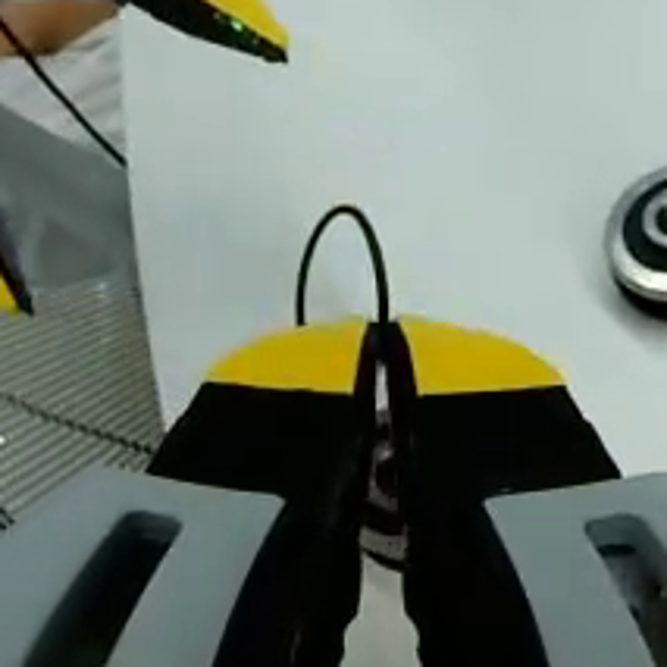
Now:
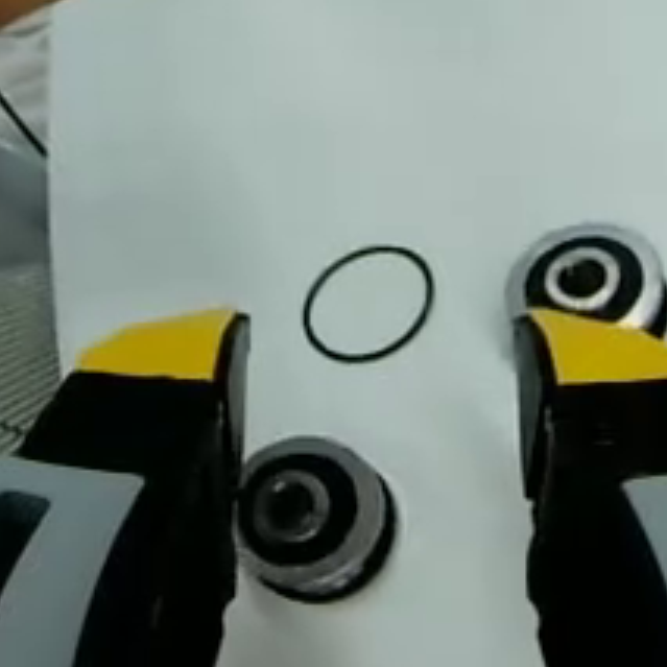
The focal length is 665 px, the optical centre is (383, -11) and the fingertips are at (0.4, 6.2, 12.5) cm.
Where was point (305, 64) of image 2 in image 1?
[377, 49]
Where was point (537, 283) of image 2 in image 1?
[634, 226]
